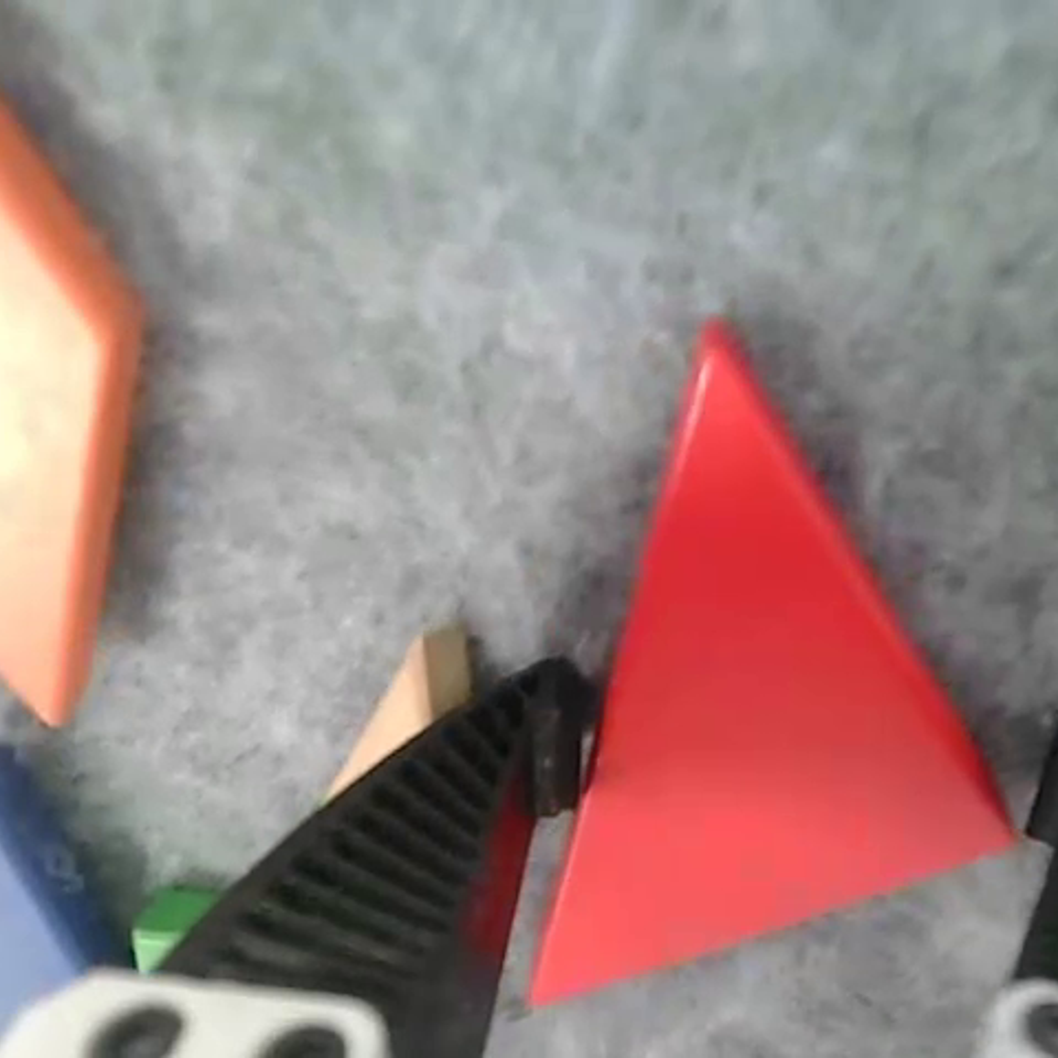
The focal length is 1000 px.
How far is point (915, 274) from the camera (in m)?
0.088
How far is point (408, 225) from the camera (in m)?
0.090
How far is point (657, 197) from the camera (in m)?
0.087
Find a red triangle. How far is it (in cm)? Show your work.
Pixel: (790, 772)
Endpoints: (618, 660), (977, 753)
Size in pixels = √((977 - 618)² + (753 - 660)²) = 371 px
True size ≈ 4.0 cm
Depth = focal length · true size / size in pixels = 1000 · 4.0 / 371 = 10.8 cm
